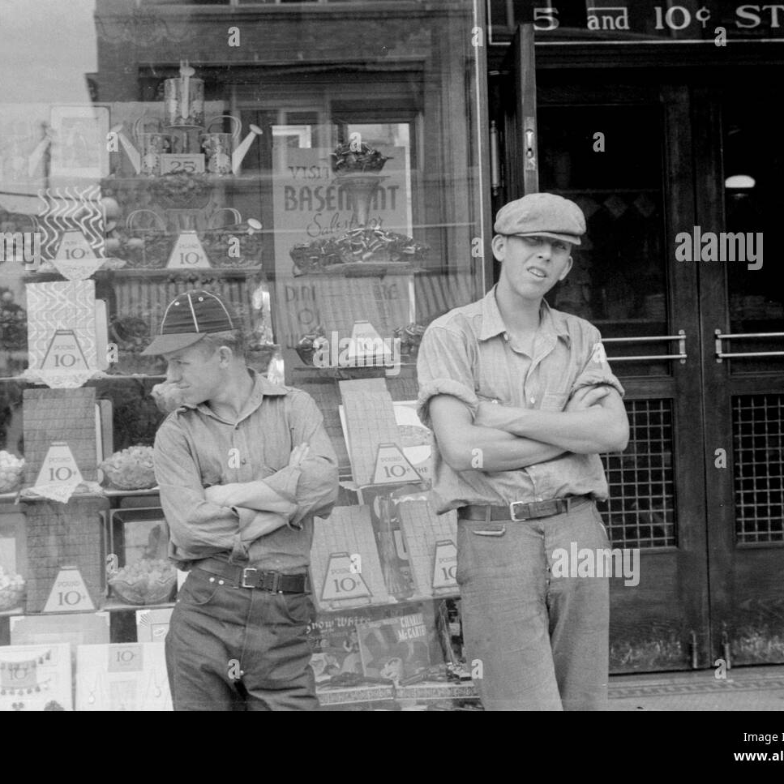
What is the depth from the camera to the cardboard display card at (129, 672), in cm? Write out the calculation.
Edge pixels: (74, 677), (167, 677)
Physical size across the line of sight ≈ 35.6 cm
Size in pixels = 167 − 74 = 93 px
Focal length ≈ 1160 px
Depth = focal length × physical size ÷ size in pixels = 1160 × 35.6 ÷ 93 = 444.0 cm
